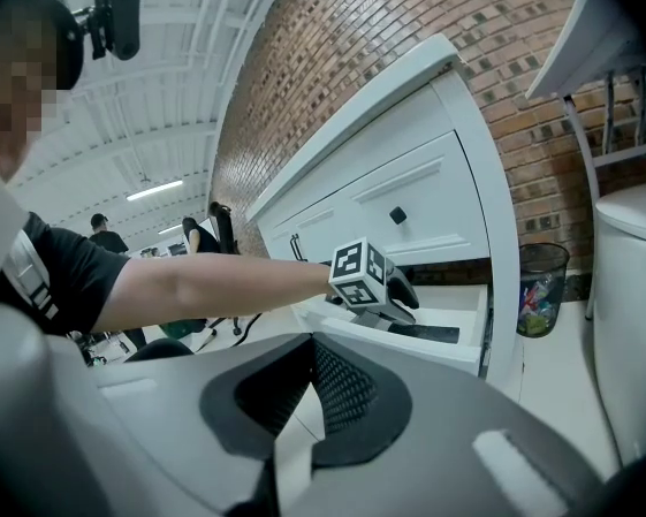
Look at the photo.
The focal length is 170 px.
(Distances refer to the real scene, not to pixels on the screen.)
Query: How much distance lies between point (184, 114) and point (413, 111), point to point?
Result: 3500 millimeters
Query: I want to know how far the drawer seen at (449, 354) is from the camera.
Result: 153 millimeters
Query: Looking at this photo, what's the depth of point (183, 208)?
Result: 4018 millimeters
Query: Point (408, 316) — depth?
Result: 300 millimeters
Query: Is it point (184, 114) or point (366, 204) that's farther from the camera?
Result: point (184, 114)
